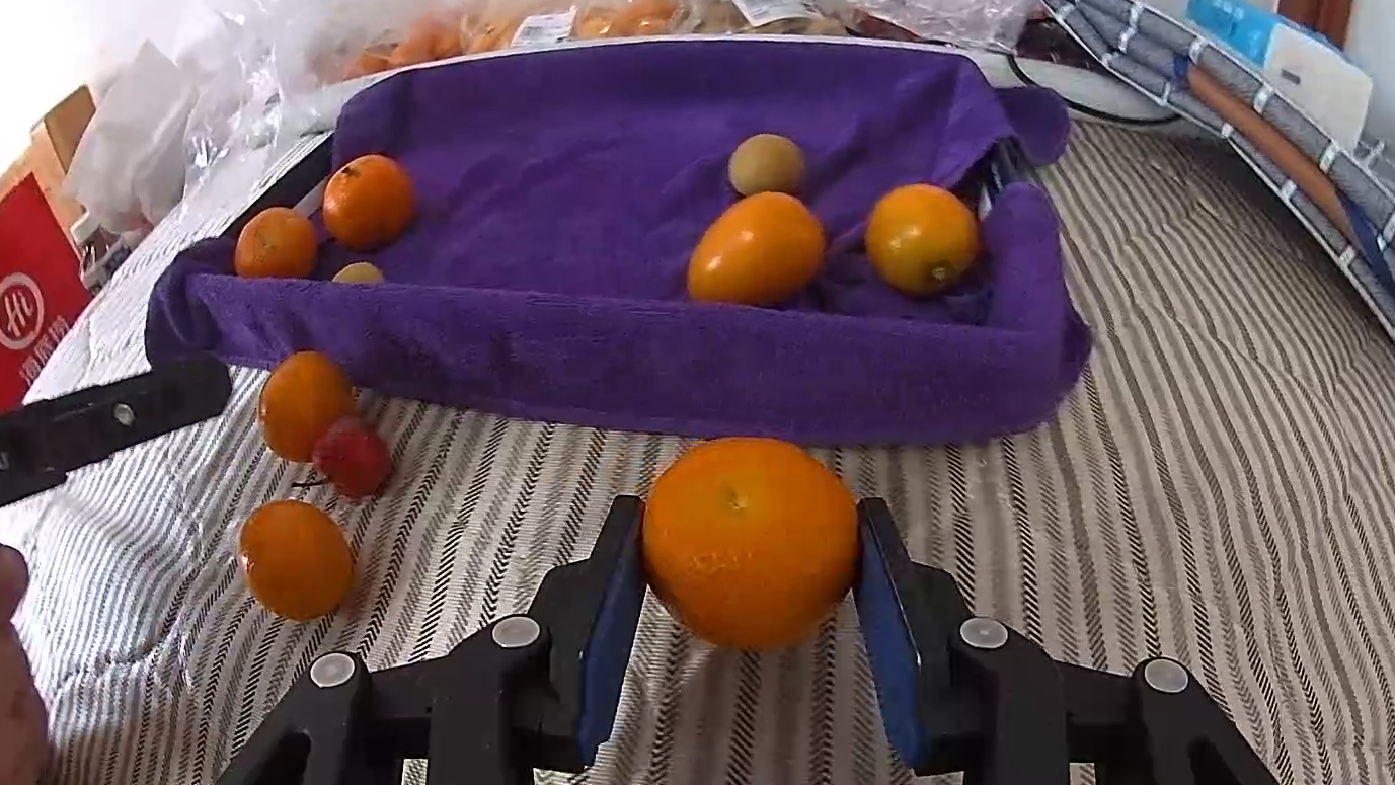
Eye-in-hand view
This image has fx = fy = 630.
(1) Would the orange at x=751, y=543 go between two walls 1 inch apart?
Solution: Nope
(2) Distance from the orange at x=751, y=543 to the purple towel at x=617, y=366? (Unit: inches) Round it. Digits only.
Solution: 3
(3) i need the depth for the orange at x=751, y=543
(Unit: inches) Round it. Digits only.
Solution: 4
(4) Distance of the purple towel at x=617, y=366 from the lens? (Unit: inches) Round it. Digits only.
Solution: 6
